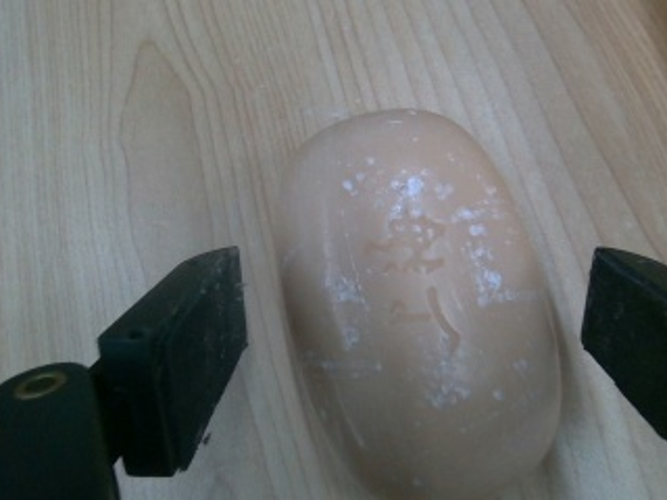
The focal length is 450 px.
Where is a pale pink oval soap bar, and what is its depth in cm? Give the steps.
Position in the image: (417, 296)
Opposite edges: (290, 329), (542, 283)
Apparent size = sqrt((542 - 290)^2 + (329 - 283)^2) = 256 px
Real size: about 4.7 cm
Distance = focal length * real size / apparent size = 450 * 4.7 / 256 = 8.3 cm
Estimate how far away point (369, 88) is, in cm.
13.2
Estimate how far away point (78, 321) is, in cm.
12.0
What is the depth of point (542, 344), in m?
0.086
